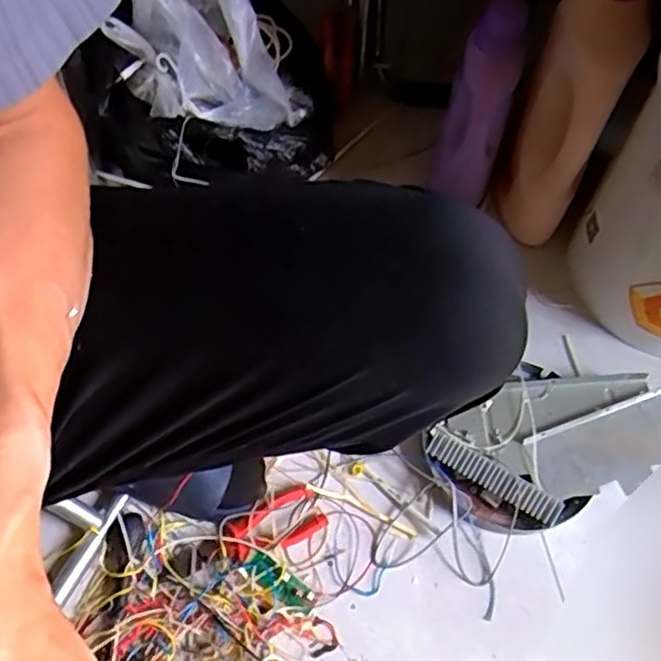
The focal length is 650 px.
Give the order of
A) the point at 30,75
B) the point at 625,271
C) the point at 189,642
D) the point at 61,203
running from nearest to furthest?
the point at 30,75 < the point at 61,203 < the point at 189,642 < the point at 625,271

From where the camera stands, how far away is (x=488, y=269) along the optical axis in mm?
324

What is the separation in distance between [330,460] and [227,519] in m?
0.13

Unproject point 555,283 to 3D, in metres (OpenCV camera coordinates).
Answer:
(0.311, -0.065, 0.894)

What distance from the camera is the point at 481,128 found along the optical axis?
81.8cm

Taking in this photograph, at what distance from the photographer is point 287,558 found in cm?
68.3

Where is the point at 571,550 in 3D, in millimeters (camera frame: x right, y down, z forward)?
(262, 239, 704)

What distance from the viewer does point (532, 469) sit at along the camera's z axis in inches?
28.51

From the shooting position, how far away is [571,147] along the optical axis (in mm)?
819

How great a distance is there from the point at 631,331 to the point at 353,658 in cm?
50.7

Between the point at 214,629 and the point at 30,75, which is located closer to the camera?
the point at 30,75

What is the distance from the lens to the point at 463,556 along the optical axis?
0.70 m

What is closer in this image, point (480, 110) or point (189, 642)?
point (189, 642)

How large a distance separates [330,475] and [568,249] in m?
0.45

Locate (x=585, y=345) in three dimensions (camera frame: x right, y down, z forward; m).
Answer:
(0.331, 0.020, 0.842)

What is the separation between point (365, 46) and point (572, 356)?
52.2cm

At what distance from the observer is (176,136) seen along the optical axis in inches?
29.81

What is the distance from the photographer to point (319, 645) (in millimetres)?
652

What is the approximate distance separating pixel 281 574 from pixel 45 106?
50.7 centimetres

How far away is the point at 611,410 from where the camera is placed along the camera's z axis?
2.451 feet

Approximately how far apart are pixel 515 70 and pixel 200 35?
1.205ft

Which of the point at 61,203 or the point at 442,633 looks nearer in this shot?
the point at 61,203

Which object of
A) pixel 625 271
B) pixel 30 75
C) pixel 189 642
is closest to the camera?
pixel 30 75
